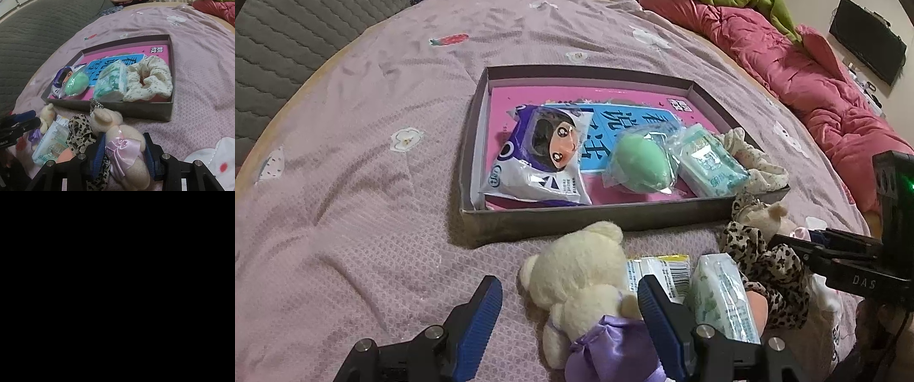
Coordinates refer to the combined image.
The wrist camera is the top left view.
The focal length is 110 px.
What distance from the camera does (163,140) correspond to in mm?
113

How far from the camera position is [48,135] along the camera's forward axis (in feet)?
0.427

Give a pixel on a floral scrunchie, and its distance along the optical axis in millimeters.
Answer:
(150,77), 130 millimeters

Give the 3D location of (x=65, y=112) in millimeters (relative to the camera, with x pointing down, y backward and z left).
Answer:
(32, -210, 110)

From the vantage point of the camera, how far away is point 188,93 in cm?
14.0

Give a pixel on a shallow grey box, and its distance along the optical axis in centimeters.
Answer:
(144,109), 12.5 centimeters

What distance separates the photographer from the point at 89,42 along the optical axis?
0.455 meters

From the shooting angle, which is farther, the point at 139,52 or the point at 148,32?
the point at 148,32

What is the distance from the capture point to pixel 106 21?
62.8 cm

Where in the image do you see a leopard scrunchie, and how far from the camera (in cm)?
[82,129], 12.5 cm

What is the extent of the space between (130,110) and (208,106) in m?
0.115

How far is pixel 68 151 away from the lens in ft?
0.425

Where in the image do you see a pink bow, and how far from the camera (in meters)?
(125,141), 0.093 meters

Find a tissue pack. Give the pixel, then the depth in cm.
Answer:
(111, 81), 15.2 cm

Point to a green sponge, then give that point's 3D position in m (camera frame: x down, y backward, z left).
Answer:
[76,85], at (-0.019, -0.192, 0.076)

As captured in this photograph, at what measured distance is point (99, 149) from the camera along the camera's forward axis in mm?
84

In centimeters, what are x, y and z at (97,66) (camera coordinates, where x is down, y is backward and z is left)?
(-7.7, -28.4, 5.4)

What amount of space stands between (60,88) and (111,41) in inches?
7.87

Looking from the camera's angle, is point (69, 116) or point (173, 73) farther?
point (69, 116)

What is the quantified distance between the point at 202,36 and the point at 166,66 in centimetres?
23.7

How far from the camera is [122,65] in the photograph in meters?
0.179

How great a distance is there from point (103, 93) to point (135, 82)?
50mm

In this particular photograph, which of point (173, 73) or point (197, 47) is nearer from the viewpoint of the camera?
point (173, 73)
